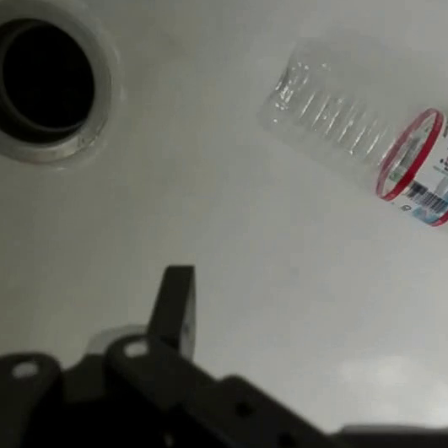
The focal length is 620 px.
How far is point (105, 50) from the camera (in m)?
0.425
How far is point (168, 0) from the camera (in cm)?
41.3
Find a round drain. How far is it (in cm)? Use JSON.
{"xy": [31, 66], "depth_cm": 43.6}
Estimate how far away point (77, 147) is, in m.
0.446
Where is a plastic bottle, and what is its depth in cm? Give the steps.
Position in the image: (414, 159)
Opposite edges: (384, 199), (440, 111)
Span in pixels = √((440 - 384)² + (199 - 111)²) = 104 px
Real span ≈ 6.4 cm
Distance from the camera = focal length × real span / span in pixels = 620 × 6.4 / 104 = 38.2 cm
